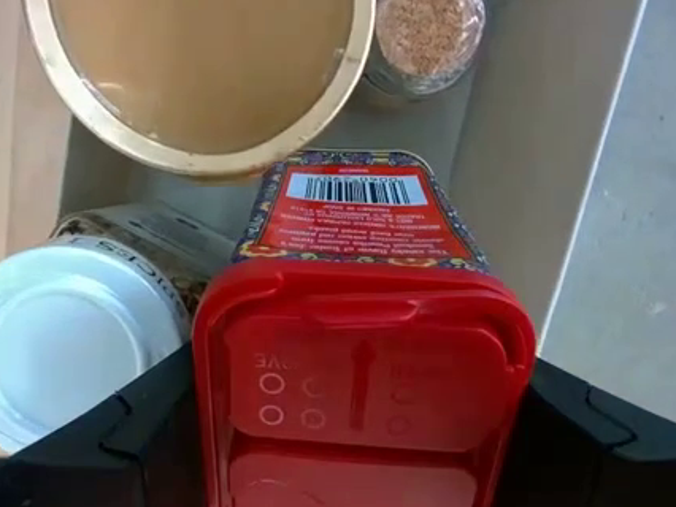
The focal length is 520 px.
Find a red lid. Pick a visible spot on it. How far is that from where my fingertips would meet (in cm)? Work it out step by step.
Where the fingertips would meet: at (346, 353), depth ≈ 10.9 cm
Red lid: at (365, 357), depth ≈ 7.2 cm
Forward = object depth - fingertip depth = 7.2 - 10.9 = -3.7 cm
Right of the fingertips ≈ -0.1 cm
Down from the fingertips ≈ -0.6 cm
Straight-line distance = sqrt(forward^2 + right^2 + down^2) = sqrt((-3.7)^2 + (-0.1)^2 + (-0.6)^2) = 3.7 cm
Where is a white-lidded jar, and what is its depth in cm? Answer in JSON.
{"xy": [72, 317], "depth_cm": 9.9}
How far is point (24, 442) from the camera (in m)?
0.10
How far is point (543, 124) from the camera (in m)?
0.15
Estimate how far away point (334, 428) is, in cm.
7.7
